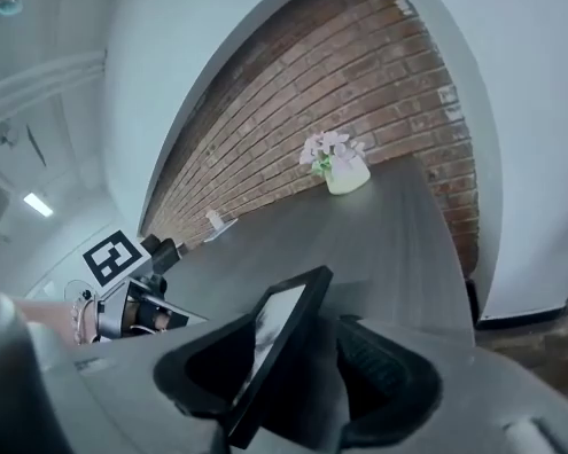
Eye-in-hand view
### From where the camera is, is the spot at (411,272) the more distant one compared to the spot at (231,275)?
no

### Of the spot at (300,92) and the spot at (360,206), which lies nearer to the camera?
spot at (360,206)

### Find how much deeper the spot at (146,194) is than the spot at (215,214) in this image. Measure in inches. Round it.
18

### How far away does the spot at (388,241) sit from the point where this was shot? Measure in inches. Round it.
8

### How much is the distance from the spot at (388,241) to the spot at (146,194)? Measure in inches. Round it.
85

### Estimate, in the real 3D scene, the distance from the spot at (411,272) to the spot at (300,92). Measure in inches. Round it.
27

